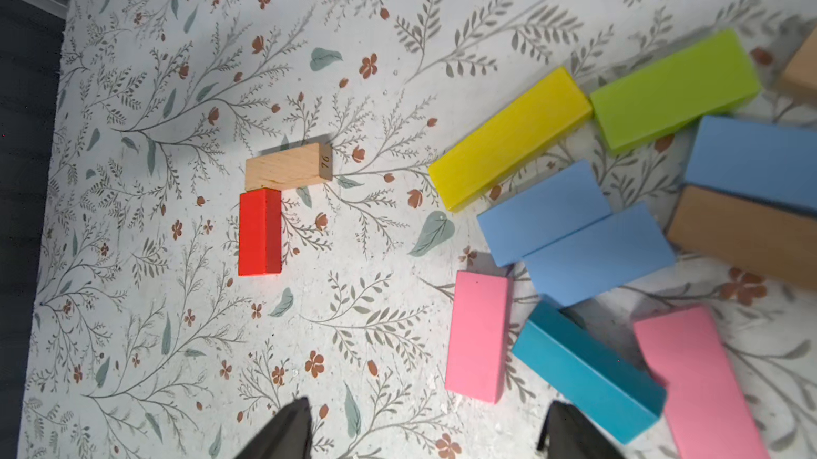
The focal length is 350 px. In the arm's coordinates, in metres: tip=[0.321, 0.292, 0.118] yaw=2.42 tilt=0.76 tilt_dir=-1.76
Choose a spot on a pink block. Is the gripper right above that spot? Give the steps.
Pink block: at (477, 336)
Spot straight below the gripper: (513, 361)
Offset right in the image ≈ -0.018 m
Offset up in the image ≈ 0.010 m
Image right, in the arm's axes = (cos(yaw), sin(yaw)) = (cos(2.42), sin(2.42)) = (-0.751, 0.661)
Image up, in the arm's axes = (-sin(yaw), cos(yaw)) = (-0.661, -0.751)
Move = offset right · image right + offset up · image up = -0.018 · (-0.751, 0.661) + 0.010 · (-0.661, -0.751) = (0.007, -0.019) m
Target = tip + move = (0.321, 0.292) + (0.007, -0.019) = (0.328, 0.273) m
Distance to move = √(0.007² + (-0.019)²) = 0.02025 m
Lined up (within 0.02 m)? 0.02025 ≥ 0.02, so no
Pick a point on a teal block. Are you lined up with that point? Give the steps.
Teal block: at (587, 371)
Spot straight below the gripper: (513, 361)
Offset right in the image ≈ 0.034 m
Offset up in the image ≈ 0.002 m
Image right, in the arm's axes = (cos(yaw), sin(yaw)) = (cos(2.42), sin(2.42)) = (-0.751, 0.661)
Image up, in the arm's axes = (-sin(yaw), cos(yaw)) = (-0.661, -0.751)
Move = offset right · image right + offset up · image up = 0.034 · (-0.751, 0.661) + 0.002 · (-0.661, -0.751) = (-0.027, 0.021) m
Target = tip + move = (0.321, 0.292) + (-0.027, 0.021) = (0.294, 0.313) m
Distance to move = √((-0.027)² + 0.021²) = 0.034 m
Lined up (within 0.02 m)? 0.034 ≥ 0.02, so no
